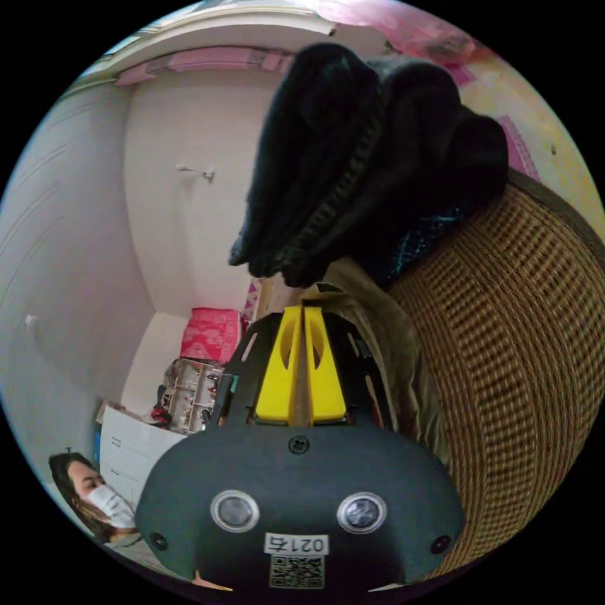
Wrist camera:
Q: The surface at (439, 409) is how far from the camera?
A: roughly 15.7 cm
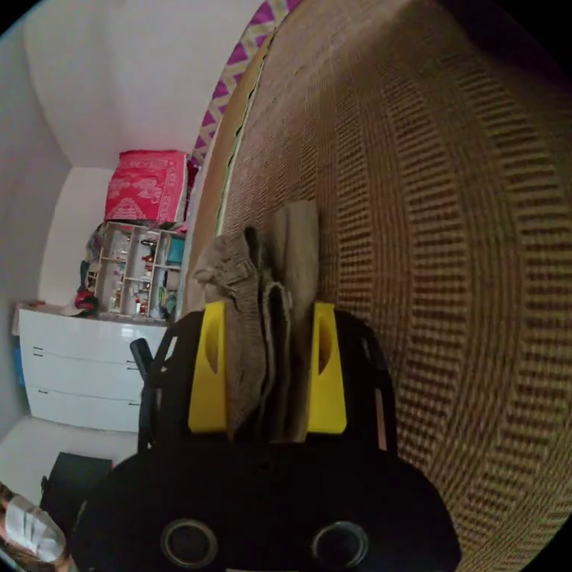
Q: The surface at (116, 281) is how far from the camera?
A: roughly 213.3 cm
